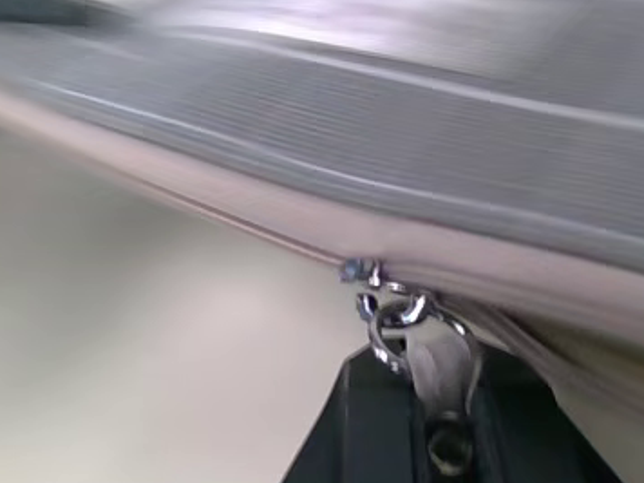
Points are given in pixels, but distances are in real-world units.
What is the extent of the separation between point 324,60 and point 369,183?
3.3 centimetres

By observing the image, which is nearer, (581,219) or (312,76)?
(581,219)

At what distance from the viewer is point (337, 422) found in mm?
73

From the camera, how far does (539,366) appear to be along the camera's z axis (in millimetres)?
80

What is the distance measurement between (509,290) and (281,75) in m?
0.059

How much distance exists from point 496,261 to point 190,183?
4.5 centimetres

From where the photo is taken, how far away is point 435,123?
9.9cm

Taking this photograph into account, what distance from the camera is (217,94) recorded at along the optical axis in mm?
118

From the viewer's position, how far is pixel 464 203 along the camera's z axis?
8.7 centimetres

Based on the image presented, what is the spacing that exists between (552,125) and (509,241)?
2.2 centimetres

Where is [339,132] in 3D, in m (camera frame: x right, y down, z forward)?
(0.003, -0.015, 0.103)

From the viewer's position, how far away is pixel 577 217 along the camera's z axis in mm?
80

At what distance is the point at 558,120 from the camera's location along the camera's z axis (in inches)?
3.69

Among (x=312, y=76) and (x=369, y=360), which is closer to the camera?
(x=369, y=360)

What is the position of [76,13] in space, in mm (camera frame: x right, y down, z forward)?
(-46, -43, 140)

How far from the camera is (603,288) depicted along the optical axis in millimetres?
72

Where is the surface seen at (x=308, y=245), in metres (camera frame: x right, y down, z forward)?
(-0.002, 0.001, 0.088)

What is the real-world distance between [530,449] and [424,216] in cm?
3.2

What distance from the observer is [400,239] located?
8.1 centimetres

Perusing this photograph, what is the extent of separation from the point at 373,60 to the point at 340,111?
0.014 meters
